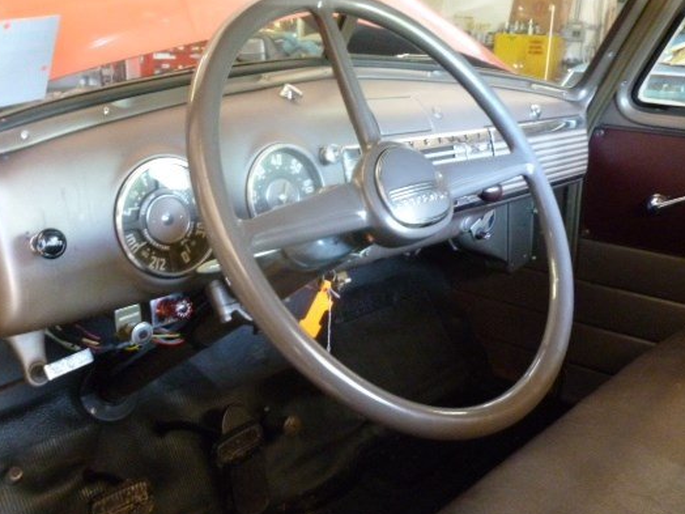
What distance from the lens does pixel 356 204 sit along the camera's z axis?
0.95m

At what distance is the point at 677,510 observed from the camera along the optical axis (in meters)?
1.11

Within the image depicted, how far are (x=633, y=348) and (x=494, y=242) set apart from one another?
0.57m

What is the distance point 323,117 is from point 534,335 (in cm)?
127

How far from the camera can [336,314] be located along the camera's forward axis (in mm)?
2087

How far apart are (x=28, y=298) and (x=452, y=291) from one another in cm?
159

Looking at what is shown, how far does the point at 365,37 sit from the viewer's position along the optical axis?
65.8 inches

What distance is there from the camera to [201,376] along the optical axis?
1759 mm

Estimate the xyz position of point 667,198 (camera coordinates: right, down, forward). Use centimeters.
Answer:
(86, -15, 199)

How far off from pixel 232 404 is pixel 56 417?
38 cm

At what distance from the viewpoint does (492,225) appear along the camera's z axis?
1786 mm

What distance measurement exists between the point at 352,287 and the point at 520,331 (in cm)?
57

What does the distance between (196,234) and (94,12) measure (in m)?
0.65

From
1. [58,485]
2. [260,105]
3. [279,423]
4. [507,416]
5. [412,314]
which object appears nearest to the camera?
[507,416]

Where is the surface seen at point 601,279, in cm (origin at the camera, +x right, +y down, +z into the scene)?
(73, 6, 214)

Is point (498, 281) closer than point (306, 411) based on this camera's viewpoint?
No

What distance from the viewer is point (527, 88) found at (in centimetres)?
193

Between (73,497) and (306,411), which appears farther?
(306,411)

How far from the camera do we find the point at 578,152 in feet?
6.37

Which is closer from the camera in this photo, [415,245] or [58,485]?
[415,245]

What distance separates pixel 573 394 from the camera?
2239mm

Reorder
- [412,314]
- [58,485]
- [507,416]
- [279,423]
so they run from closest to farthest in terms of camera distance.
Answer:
[507,416]
[58,485]
[279,423]
[412,314]

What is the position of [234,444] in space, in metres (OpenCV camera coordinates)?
(-0.24, 0.41, 1.69)
